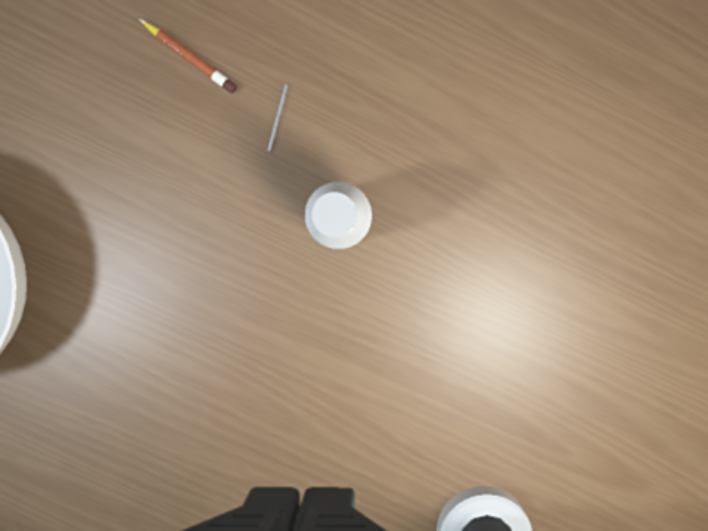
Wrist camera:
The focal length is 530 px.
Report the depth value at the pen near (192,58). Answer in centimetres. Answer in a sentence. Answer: From the viewpoint of this photo, the pen near (192,58) is 48 centimetres away.
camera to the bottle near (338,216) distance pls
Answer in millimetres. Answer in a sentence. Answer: The bottle near (338,216) is at a depth of 358 millimetres.
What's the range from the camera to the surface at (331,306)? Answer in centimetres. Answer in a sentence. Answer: From where the picture was taken, the surface at (331,306) is about 51 centimetres away.
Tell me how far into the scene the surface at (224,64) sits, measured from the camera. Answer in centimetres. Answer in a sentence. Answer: The surface at (224,64) lies at roughly 49 centimetres from the camera.
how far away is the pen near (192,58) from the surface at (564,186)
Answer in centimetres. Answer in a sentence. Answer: The 3D distance between the surface at (564,186) and the pen near (192,58) comes to 36 centimetres.
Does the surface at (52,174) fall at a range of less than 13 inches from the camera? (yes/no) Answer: no
